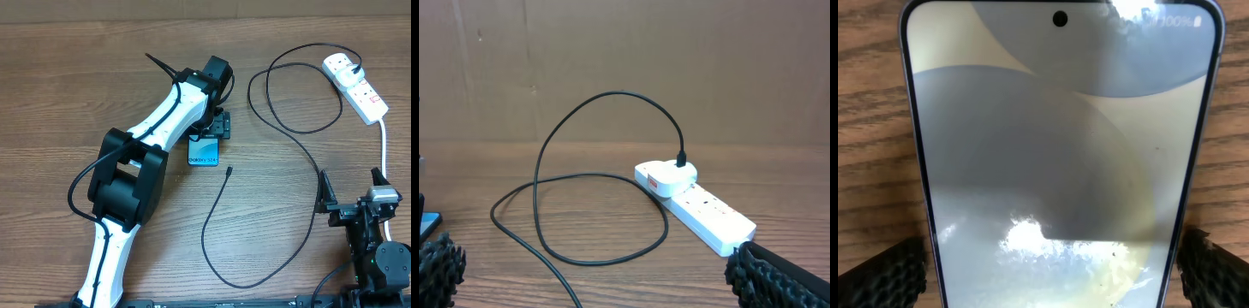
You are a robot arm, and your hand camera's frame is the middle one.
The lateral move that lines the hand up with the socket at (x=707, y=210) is 13.7 centimeters right.
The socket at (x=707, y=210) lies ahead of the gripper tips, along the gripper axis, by 23.3 centimeters.
